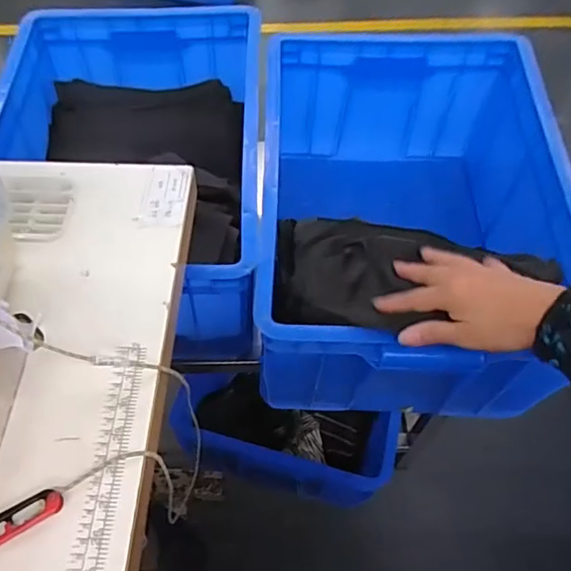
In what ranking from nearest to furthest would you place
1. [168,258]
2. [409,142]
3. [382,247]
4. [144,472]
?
1. [144,472]
2. [168,258]
3. [382,247]
4. [409,142]

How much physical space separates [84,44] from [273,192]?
0.466 metres

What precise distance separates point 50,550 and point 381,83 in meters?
0.785

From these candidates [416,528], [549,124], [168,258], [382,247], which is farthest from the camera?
[416,528]

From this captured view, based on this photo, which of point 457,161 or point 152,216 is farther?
point 457,161

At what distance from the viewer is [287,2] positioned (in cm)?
246.0

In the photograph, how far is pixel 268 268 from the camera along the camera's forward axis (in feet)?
1.857

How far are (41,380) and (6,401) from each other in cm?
3.6

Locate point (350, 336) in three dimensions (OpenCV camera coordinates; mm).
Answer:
(62, 55, 529)

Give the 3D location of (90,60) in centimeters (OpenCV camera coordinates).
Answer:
(-31.4, -34.6, 87.8)

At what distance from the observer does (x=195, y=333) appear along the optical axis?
0.649 m

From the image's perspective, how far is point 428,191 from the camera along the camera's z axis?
0.969 metres

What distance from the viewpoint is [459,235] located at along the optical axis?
0.924 meters

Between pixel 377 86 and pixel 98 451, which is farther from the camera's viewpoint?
pixel 377 86

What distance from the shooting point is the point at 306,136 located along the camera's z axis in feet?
2.989

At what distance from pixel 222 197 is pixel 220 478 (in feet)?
1.809

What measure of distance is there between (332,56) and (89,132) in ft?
1.326

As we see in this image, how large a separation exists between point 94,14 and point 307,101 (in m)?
0.345

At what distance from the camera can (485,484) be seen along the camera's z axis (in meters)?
1.031

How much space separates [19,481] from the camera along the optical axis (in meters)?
0.343

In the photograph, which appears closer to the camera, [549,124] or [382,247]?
[382,247]

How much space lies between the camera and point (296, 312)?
56.8cm

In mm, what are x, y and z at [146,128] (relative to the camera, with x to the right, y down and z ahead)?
(-243, -260, 936)
